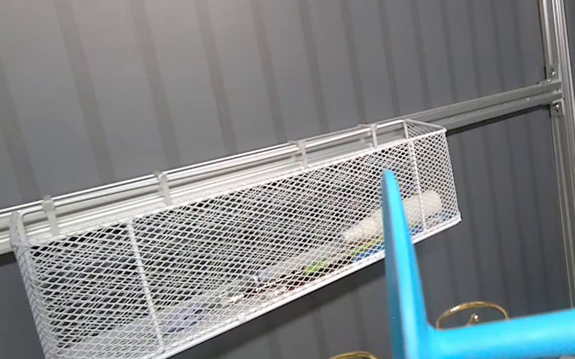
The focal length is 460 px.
Input: Of pixel (238, 221) and pixel (34, 303), which is a longer way from the camera?
Output: pixel (238, 221)
Input: Measure the straight-line distance from pixel (434, 60) to pixel (34, 303). Roughly is fine.
Output: 20 in
Input: how far is pixel (323, 121) from pixel (238, 221) in real life
Roughly is fine.
Output: 7 in
Input: How much farther away does pixel (434, 60) sit than pixel (108, 115)? Roughly is fine.
Output: 6 in
Input: What is the direct line distance between pixel (375, 14) and pixel (55, 145)? Roughly is fine.
Output: 15 in
Input: How much farther than pixel (55, 145) is pixel (375, 14) from the camera? Roughly is fine.
Output: 4 in
